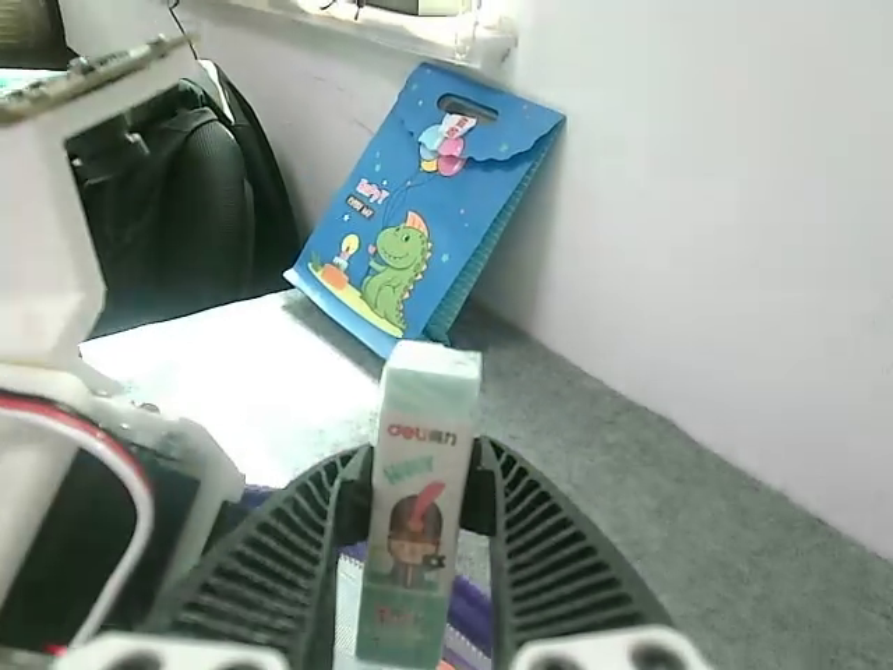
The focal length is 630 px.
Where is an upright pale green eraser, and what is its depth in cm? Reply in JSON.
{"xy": [415, 518], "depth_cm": 12.1}
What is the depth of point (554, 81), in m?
0.550
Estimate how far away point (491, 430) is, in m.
0.500
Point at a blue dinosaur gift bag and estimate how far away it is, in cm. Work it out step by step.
Pixel: (420, 210)
Endpoints: (349, 333), (501, 89)
Span in pixels = √((501 - 349)² + (333 - 89)²) = 287 px
Physical span ≈ 27.1 cm
Distance from the camera = focal length × physical span / span in pixels = 630 × 27.1 / 287 = 59.5 cm
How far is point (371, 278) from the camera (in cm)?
63.2
